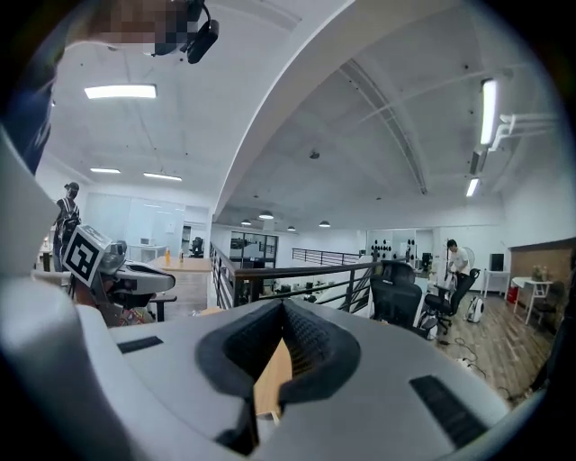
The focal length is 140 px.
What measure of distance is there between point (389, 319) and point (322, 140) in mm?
3303

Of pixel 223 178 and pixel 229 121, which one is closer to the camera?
pixel 229 121

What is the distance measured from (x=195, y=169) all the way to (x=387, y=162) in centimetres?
597.3

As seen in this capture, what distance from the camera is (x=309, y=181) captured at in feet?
14.887

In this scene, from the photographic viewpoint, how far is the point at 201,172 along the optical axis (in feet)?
13.752

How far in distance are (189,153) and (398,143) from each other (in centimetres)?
525.5

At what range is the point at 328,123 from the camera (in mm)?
2119

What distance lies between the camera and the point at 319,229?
22.476 feet

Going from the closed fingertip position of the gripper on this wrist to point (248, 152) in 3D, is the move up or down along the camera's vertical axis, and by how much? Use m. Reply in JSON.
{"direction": "up", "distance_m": 0.900}

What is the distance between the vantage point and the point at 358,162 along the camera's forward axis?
10.318ft

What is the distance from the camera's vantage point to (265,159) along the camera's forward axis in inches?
138.12

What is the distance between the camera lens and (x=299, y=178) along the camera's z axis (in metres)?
4.416

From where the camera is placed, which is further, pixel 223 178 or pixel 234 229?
pixel 234 229

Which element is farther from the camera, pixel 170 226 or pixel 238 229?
pixel 238 229

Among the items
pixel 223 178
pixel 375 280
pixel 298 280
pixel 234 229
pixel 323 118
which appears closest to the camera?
pixel 375 280

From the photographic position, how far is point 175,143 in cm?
260.3

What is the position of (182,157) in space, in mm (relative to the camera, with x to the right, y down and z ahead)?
(-3163, -2335, 3230)

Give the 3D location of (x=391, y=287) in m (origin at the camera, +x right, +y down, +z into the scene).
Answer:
(0.837, 0.432, 0.875)

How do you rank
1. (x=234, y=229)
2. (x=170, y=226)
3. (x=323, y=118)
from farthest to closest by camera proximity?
(x=234, y=229), (x=170, y=226), (x=323, y=118)

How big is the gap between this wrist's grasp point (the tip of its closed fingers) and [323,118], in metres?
2.986

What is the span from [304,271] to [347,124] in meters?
2.762

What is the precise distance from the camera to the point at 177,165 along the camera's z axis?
359.4 cm

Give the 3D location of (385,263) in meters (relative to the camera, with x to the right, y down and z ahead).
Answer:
(0.828, 0.249, 0.961)

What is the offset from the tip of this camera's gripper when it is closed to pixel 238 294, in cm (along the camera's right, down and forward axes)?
(-34.8, 40.7, 82.5)

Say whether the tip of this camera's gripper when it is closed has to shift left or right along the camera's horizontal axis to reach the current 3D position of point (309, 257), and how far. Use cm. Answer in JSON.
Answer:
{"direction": "right", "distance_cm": 122.2}

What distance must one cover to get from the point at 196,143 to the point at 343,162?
3.912 meters

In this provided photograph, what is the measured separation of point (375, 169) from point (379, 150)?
2.794 feet
